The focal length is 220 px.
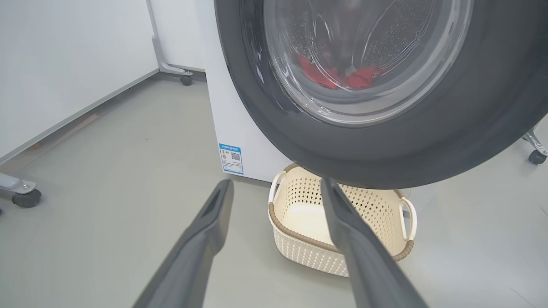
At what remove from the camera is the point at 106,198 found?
24.09 inches

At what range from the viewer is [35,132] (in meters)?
0.684

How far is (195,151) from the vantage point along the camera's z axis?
2.583 ft

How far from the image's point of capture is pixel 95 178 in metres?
0.664

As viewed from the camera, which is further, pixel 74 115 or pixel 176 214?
pixel 74 115

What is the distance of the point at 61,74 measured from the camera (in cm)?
72.0

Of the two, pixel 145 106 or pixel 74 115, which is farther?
pixel 145 106

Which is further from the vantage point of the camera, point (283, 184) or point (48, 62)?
point (48, 62)

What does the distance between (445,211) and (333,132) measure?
476 mm

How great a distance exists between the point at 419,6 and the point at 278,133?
325 mm

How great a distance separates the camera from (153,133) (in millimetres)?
854

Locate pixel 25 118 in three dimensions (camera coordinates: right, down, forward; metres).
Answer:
(-0.767, -0.109, 0.650)

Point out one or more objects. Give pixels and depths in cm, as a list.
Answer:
- washing machine door [392,155]: 38.5 cm
- clothes [342,78]: 48.2 cm

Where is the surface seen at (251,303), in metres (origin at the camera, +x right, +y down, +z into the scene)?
(-0.044, 0.301, 0.435)

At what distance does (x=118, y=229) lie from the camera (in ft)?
1.778

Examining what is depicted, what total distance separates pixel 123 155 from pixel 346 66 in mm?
747

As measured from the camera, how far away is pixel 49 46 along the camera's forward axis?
0.667m

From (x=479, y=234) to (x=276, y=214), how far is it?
562mm
